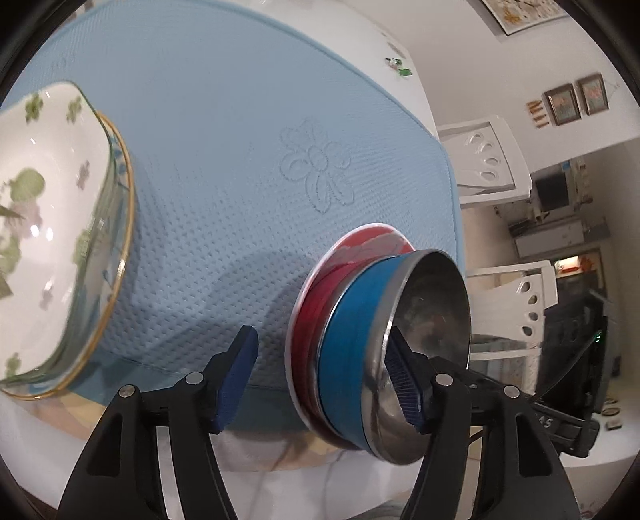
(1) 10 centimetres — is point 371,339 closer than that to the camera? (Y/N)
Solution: Y.
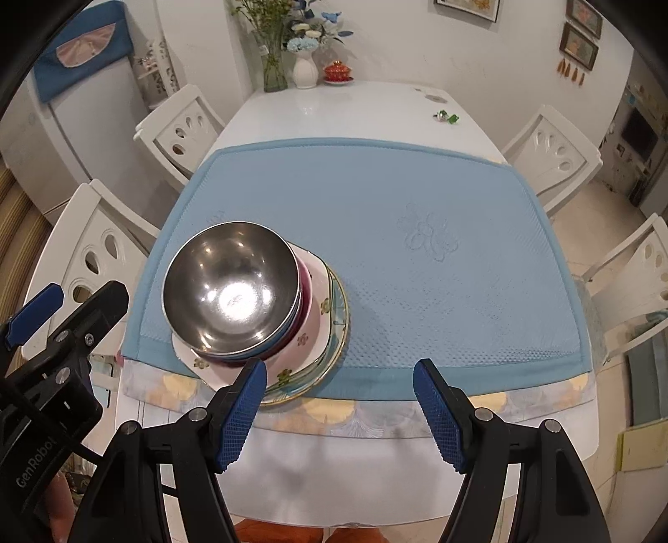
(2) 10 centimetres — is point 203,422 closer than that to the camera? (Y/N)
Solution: Y.
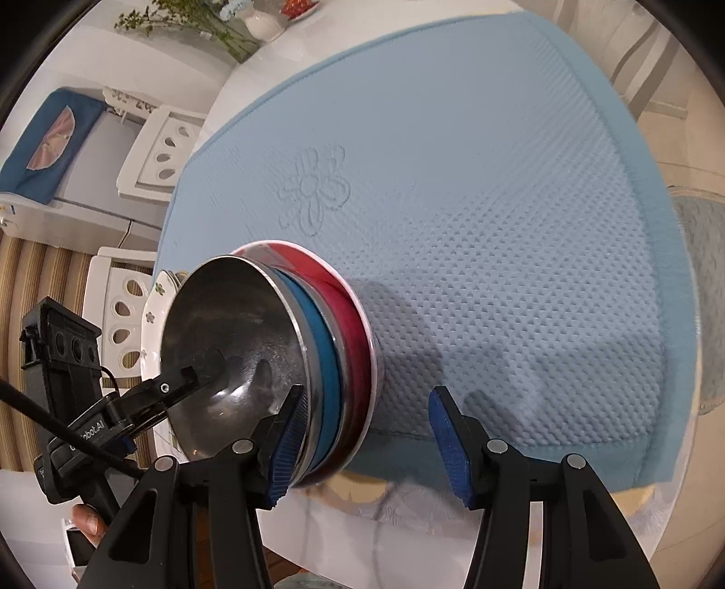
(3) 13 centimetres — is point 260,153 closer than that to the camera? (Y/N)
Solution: N.
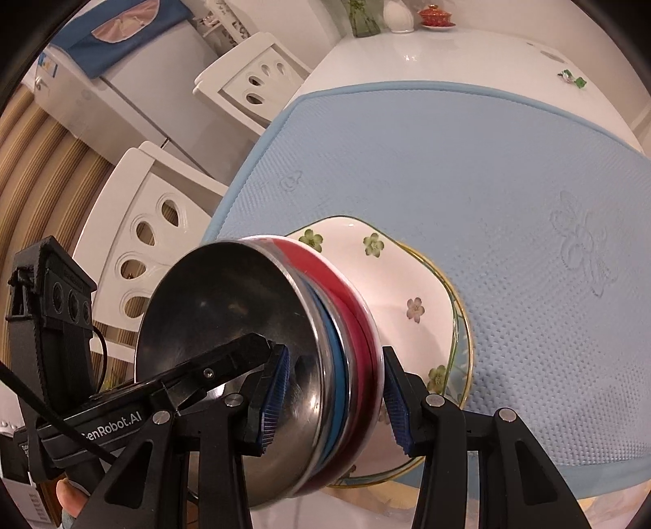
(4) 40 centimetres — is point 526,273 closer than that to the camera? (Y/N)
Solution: Y.
